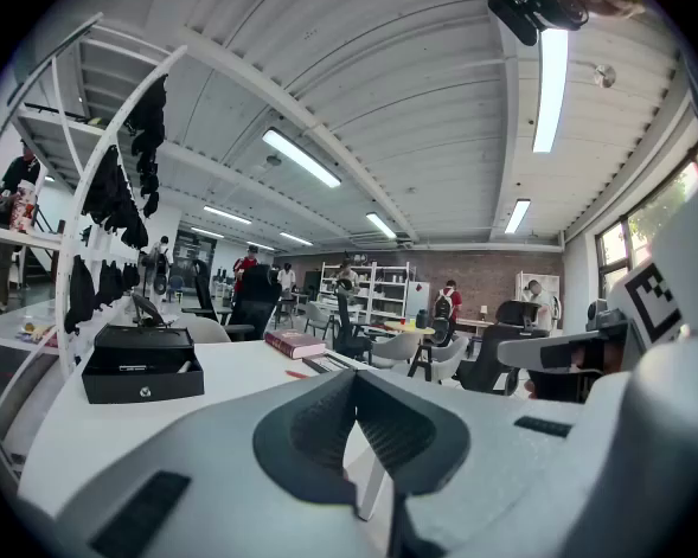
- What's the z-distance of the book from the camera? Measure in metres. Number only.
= 0.59
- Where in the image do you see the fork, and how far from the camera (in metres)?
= not visible
